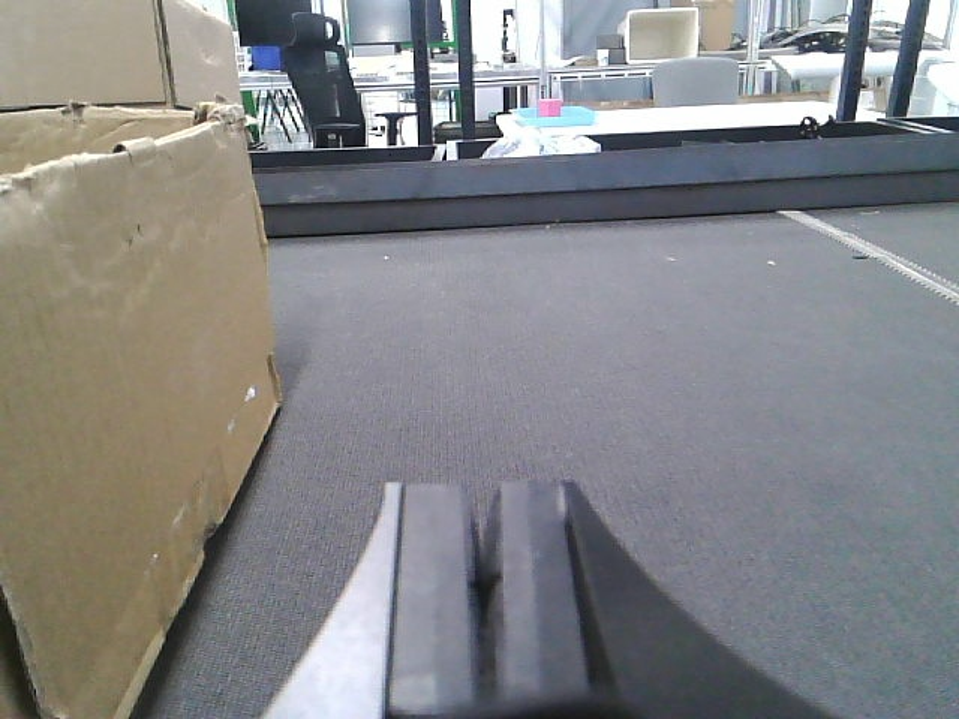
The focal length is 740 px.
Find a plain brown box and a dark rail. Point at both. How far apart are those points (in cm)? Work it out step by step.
Plain brown box: at (120, 390), depth ≈ 27.6 cm
Dark rail: at (600, 173), depth ≈ 93.9 cm
Offset in the image plane ≈ 36.5 cm
Depth offset = 93.9 - 27.6 = 66.3 cm
Straight-line distance = √(offset in the image plane² + depth offset²) = √(36.5² + 66.3²) = 75.7 cm
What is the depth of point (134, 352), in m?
0.286
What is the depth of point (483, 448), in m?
0.441
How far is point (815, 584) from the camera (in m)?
0.324
